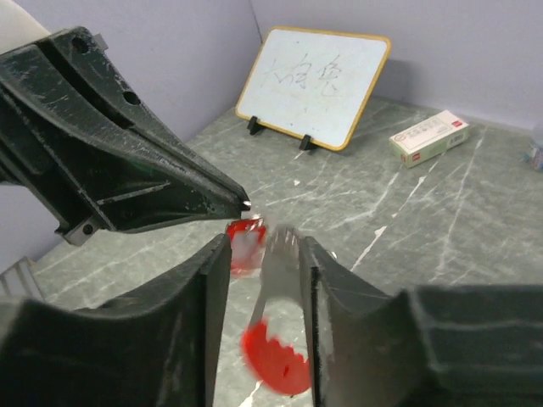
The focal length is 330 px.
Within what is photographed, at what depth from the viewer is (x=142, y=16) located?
0.635 meters

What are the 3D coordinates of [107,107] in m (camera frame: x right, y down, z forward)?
(-0.085, -0.047, 0.164)

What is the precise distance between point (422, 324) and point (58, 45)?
189 mm

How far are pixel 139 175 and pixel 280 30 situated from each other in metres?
0.655

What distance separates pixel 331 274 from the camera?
0.096 m

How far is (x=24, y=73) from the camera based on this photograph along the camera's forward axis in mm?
143

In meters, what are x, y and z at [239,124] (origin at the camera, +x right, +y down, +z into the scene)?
(-0.089, -0.178, 0.774)

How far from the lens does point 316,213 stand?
0.540 meters

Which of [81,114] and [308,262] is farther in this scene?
[81,114]

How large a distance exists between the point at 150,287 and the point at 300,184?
51.3 cm

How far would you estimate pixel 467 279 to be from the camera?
1.344 ft

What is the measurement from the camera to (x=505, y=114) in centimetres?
56.5

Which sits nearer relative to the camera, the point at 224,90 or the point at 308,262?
the point at 308,262

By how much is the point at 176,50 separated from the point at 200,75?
0.265 feet

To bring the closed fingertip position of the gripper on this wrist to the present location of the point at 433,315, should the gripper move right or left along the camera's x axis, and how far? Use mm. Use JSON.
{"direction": "right", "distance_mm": 18}

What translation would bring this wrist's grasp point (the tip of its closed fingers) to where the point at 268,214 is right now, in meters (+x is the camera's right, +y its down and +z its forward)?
(-0.013, 0.005, 0.417)

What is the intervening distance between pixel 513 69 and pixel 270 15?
52.3cm

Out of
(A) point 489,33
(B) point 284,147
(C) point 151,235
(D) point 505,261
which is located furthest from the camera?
(B) point 284,147

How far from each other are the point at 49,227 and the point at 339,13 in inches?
28.26

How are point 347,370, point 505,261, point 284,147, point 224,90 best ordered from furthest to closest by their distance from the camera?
1. point 224,90
2. point 284,147
3. point 505,261
4. point 347,370

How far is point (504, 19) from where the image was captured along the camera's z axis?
0.478 m

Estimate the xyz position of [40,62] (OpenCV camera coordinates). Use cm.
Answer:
(-10.7, -6.2, 14.8)

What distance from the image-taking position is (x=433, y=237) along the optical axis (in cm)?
45.8

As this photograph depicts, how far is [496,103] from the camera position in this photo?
56.5cm

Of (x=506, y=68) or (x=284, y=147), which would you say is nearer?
(x=506, y=68)

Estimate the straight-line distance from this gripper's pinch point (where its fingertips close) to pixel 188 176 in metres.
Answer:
0.050

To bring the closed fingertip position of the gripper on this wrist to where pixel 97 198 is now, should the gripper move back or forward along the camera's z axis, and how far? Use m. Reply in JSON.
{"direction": "forward", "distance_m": 0.030}
